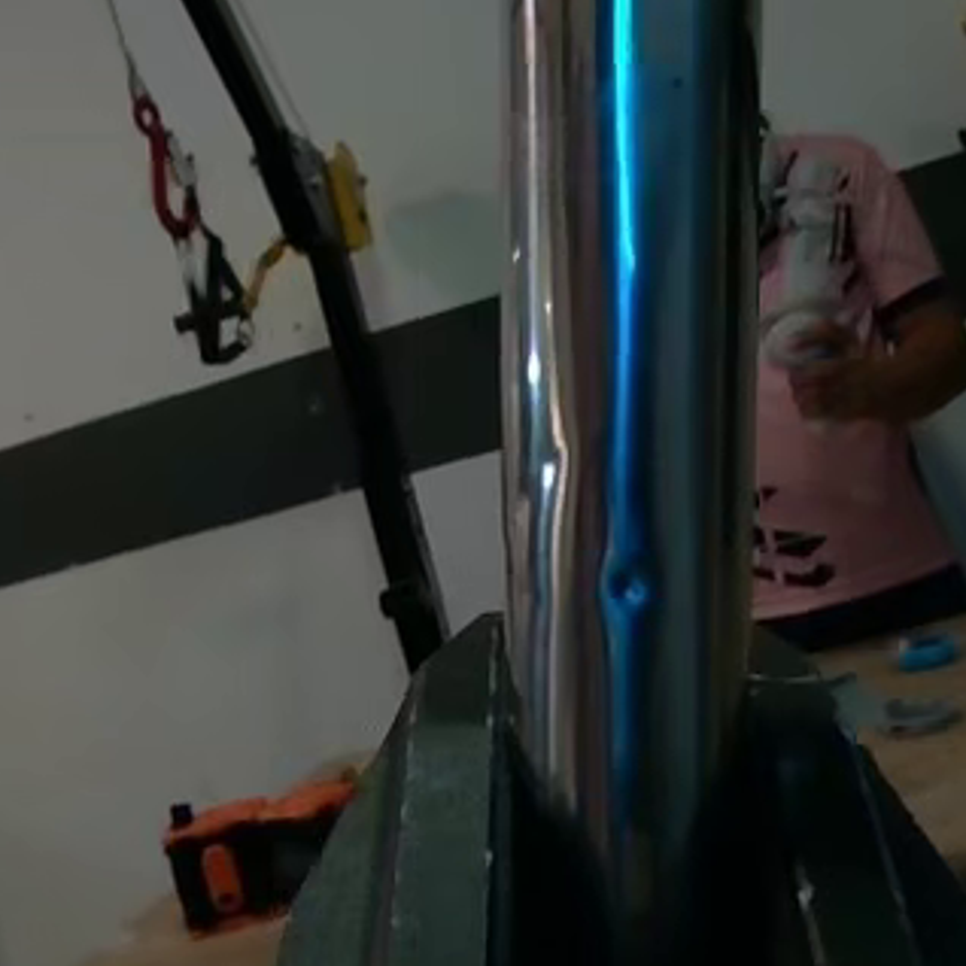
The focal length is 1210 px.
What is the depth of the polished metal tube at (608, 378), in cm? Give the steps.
Actual size ~ 1.6 cm
Opposite edges: (505, 378), (751, 378)
Size in pixels = 751 - 505 = 246 px
Distance = focal length * actual size / size in pixels = 1210 * 1.6 / 246 = 7.9 cm
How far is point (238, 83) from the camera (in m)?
1.239
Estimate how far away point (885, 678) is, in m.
1.020
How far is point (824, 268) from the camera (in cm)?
117.5
